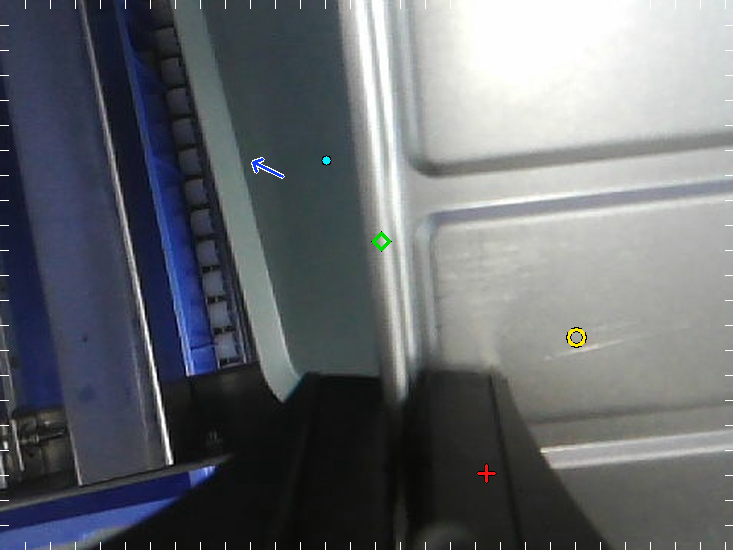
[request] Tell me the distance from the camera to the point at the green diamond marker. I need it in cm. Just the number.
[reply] 11.0
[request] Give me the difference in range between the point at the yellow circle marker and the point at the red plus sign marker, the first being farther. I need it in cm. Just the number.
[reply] 3.2
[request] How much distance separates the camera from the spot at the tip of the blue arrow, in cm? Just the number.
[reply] 29.6
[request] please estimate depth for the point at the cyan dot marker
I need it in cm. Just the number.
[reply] 29.9
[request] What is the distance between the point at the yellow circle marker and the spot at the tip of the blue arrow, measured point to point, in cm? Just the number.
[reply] 20.3
